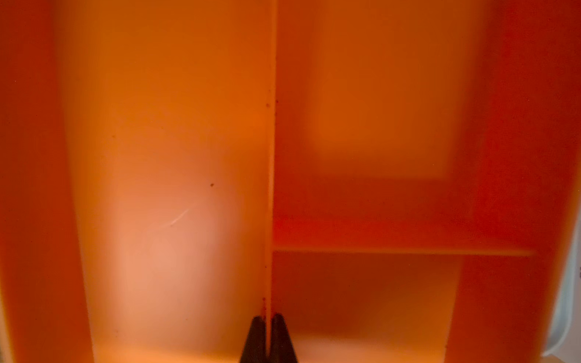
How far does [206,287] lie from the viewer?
0.348 ft

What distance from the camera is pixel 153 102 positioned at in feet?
0.281

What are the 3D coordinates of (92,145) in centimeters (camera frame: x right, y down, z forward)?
(-7.3, -1.2, 8.5)

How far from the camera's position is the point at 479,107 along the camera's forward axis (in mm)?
95

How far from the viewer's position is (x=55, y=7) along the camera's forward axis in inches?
3.13

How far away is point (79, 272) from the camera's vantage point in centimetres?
9.6

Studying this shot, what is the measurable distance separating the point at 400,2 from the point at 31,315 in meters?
0.161

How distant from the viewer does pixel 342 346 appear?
0.132 meters

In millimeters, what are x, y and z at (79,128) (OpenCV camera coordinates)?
(-78, -18, 85)

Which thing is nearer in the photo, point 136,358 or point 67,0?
point 67,0

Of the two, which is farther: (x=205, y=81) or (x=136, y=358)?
(x=136, y=358)

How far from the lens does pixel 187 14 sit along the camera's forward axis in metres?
0.082

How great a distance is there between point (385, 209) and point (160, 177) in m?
0.087

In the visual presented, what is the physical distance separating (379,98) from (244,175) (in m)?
0.055

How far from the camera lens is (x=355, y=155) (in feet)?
0.310

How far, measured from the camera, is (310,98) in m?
0.090

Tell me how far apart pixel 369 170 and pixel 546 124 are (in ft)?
0.164

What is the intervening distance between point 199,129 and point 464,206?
10.5cm

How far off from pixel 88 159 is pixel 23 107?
2.3cm

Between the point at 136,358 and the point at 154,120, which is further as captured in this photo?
the point at 136,358

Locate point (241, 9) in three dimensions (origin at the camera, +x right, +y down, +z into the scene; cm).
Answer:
(-1.6, -5.3, 8.2)
